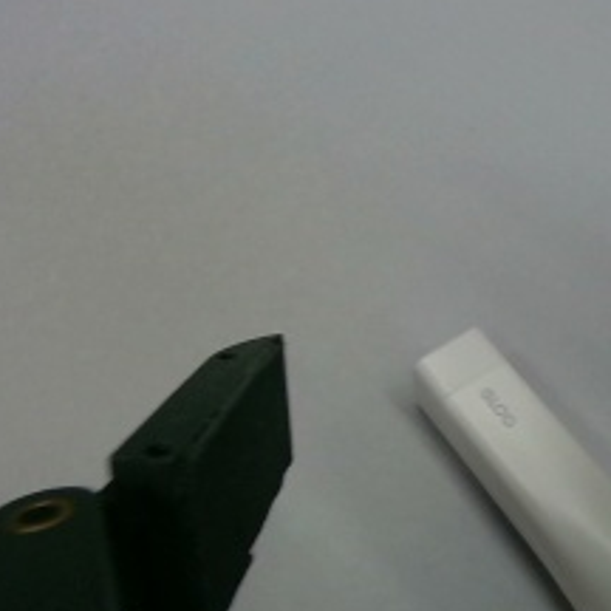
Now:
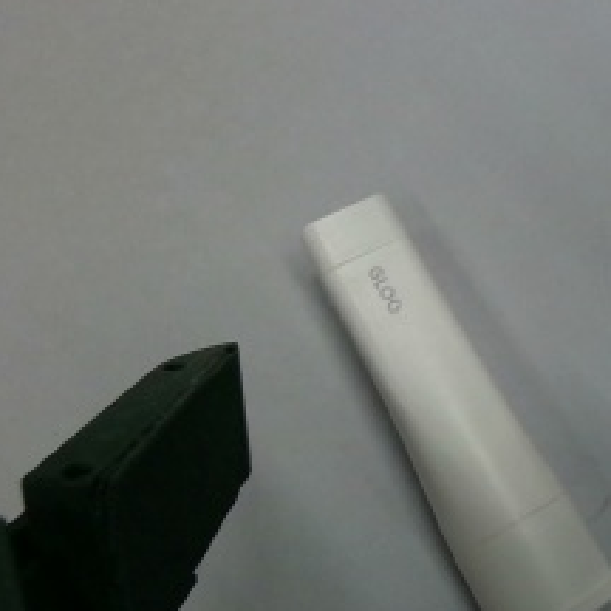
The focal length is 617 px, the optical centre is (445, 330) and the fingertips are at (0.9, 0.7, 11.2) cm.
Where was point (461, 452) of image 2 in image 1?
[596, 546]
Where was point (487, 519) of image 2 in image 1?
out of view
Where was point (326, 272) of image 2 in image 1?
[441, 398]
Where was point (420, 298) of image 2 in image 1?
[531, 413]
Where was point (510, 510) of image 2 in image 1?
out of view
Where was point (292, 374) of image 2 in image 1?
[411, 496]
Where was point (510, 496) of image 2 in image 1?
out of view
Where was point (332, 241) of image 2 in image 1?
[442, 371]
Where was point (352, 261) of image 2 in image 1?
[463, 386]
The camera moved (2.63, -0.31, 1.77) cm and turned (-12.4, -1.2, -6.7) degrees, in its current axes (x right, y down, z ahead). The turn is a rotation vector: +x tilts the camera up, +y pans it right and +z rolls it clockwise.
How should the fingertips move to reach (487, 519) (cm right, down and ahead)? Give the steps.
In image 1: out of view, so can't triangulate
Depth by eye ≈ 11.9 cm
Right of the camera = (x - centre x) · depth / focal length = (487 - 445) · 11.9 / 617 = 0.8 cm
Down from the camera = (y - centre y) · depth / focal length = (519 - 330) · 11.9 / 617 = 3.6 cm
Offset = (right, down, depth) - fingertips = (0.8, 3.6, 11.9) - (0.9, 0.7, 11.2) = (-0.1, 2.9, 0.7) cm
Between the fingers? no
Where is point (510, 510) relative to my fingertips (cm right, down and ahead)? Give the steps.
In image 1: out of view, so can't triangulate
Depth by eye ≈ 11.9 cm
Right of the camera = (x - centre x) · depth / focal length = (510 - 445) · 11.9 / 617 = 1.3 cm
Down from the camera = (y - centre y) · depth / focal length = (510 - 330) · 11.9 / 617 = 3.5 cm
Offset = (right, down, depth) - fingertips = (1.3, 3.5, 11.9) - (0.9, 0.7, 11.2) = (0.4, 2.8, 0.7) cm
Between the fingers? no
